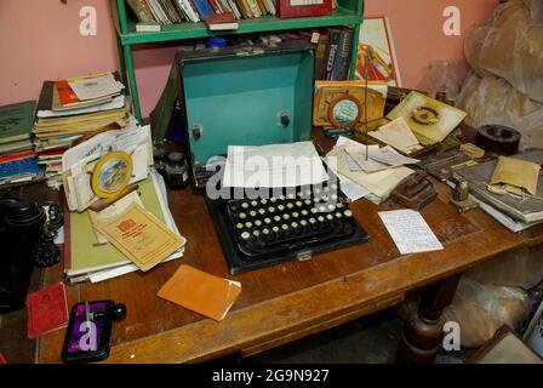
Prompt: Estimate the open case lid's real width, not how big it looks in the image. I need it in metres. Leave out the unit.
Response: 0.31

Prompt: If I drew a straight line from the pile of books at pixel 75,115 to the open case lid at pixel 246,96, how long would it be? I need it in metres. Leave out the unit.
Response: 0.39

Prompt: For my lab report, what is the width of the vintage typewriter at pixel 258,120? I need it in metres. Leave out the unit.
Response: 0.27

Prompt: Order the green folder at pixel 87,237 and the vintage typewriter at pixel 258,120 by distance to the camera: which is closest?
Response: green folder

